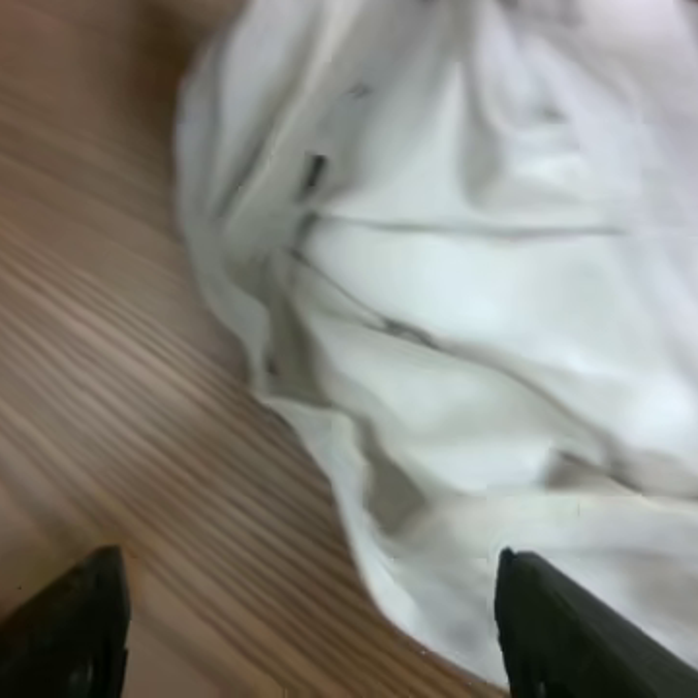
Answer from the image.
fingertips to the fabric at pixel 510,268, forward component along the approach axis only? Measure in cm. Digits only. 12.1
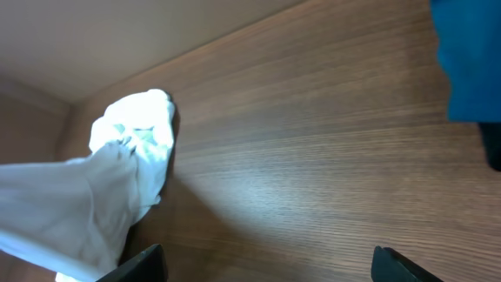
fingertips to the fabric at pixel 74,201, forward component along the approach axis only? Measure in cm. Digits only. 22.1
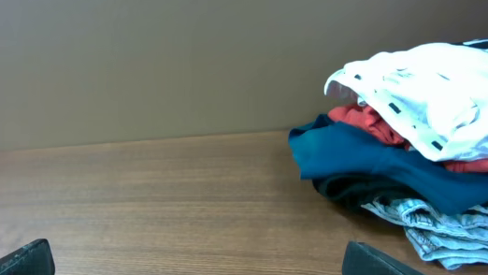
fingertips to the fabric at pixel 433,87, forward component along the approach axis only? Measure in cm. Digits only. 22.3
